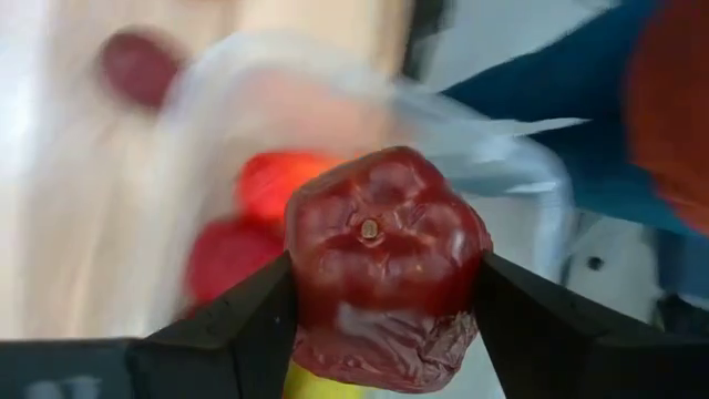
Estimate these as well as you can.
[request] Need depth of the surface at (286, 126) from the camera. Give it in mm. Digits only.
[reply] 276
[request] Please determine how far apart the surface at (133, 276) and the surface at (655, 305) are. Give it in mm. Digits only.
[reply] 2009
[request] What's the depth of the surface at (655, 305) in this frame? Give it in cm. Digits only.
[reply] 156.1
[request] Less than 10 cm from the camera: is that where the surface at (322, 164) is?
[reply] no
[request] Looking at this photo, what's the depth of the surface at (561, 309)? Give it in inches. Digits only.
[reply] 2.7
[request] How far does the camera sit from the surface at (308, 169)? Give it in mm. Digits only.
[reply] 239
